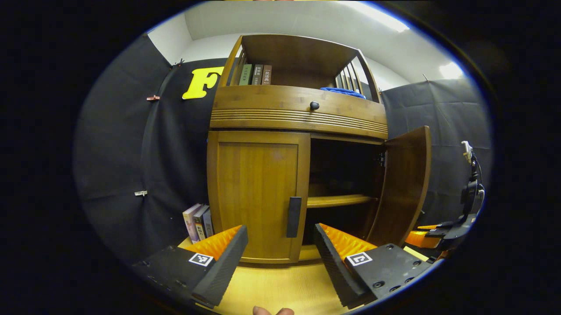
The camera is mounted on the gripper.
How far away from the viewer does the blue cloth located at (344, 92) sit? Close to 45.2 centimeters.
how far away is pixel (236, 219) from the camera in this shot It's 37.7 centimeters away.
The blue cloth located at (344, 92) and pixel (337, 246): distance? They're about 56.9 centimeters apart.
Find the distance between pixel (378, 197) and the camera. 37.8 centimeters or so.
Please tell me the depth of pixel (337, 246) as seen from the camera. It's roughly 9.0 centimeters from the lens.
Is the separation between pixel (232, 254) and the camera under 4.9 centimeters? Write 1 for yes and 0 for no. 0
